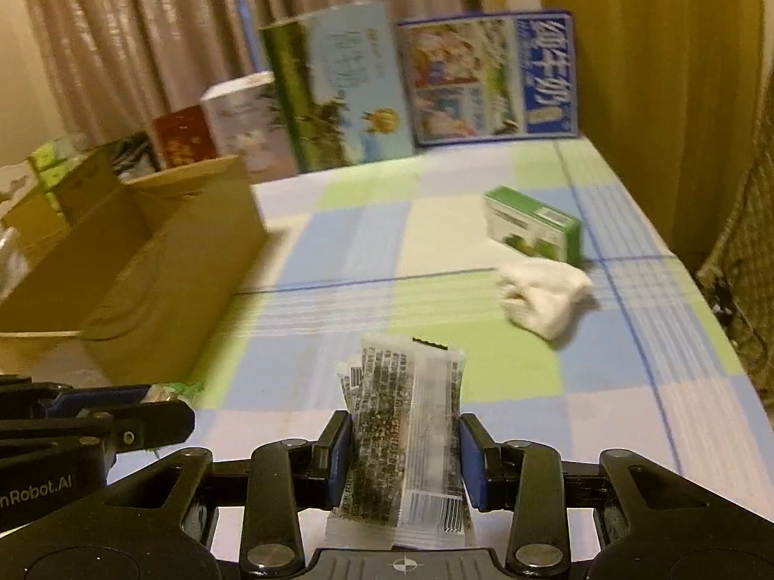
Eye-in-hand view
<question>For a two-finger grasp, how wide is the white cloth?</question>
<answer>Approximately 7.5 centimeters</answer>
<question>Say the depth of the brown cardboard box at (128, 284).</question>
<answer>Approximately 33.8 centimeters</answer>
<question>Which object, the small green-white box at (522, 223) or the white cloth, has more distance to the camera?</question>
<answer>The small green-white box</answer>
